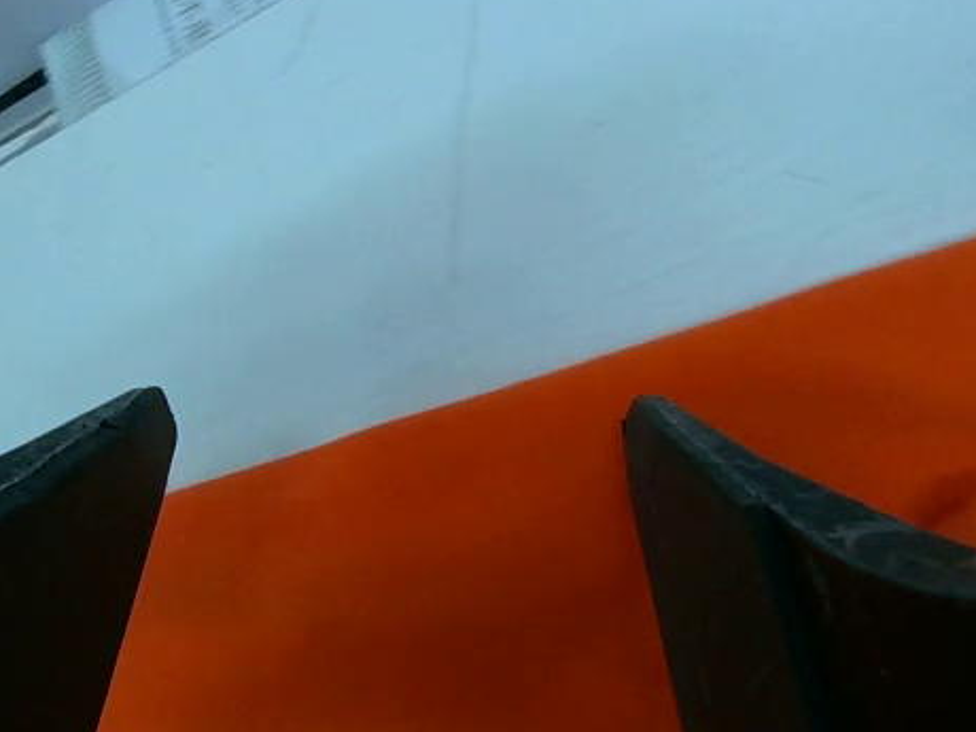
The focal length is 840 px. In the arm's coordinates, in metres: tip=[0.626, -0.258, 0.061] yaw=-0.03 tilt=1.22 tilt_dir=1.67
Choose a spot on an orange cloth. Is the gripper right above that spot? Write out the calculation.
Orange cloth: pixel (393, 618)
Spot straight below the gripper: (450, 440)
Error right in the picture ≈ -0.012 m
Error up in the picture ≈ -0.036 m
Picture right, in the arm's axes = (cos(yaw), sin(yaw)) = (cos(-0.03), sin(-0.03)) = (1.000, -0.030)
Picture up, in the arm's axes = (-sin(yaw), cos(yaw)) = (0.030, 1.000)
Move = error right * picture right + error up * picture up = -0.012 * (1.000, -0.030) + (-0.036) * (0.030, 1.000) = (-0.013, -0.036) m
Goal = tip + move = (0.626, -0.258) + (-0.013, -0.036) = (0.613, -0.294) m
Length of the move = sqrt((-0.013)^2 + (-0.036)^2) = 0.038 m
Lined up (within 0.02 m)? 0.038 >= 0.02, so no
